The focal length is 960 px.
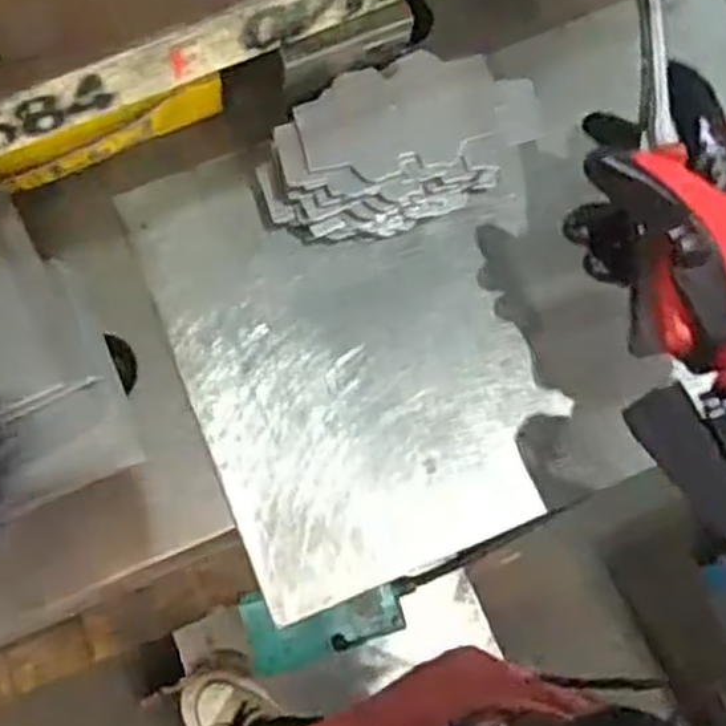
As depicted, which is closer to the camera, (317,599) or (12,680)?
(317,599)

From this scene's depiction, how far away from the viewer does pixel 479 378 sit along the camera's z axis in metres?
0.547

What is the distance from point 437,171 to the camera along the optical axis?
51.9cm

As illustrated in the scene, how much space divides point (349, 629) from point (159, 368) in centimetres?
76.2

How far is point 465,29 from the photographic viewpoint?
59.9 centimetres

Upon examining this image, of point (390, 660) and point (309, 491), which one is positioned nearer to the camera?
point (309, 491)

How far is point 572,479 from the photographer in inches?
21.57

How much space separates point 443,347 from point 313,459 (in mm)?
97

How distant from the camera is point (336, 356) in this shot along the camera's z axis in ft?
1.801

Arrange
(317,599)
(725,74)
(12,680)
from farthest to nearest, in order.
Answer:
(12,680), (725,74), (317,599)

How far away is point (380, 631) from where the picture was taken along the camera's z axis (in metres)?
1.259

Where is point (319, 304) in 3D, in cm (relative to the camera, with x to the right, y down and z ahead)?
(-2.6, -3.4, 55.4)

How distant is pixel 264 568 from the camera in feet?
1.695

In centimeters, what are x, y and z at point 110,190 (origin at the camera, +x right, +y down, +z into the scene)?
(-15.0, -10.2, 55.1)

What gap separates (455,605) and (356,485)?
820mm

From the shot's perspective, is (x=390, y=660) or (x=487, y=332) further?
(x=390, y=660)

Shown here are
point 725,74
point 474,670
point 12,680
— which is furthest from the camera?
point 12,680

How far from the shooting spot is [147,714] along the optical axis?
1300 mm

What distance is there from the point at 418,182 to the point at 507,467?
0.530ft

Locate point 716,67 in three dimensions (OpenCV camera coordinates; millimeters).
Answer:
(220, -187, 615)

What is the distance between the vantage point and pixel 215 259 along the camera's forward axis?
55.5 centimetres

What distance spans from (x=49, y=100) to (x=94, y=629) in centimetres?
93.0

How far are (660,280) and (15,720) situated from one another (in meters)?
1.118
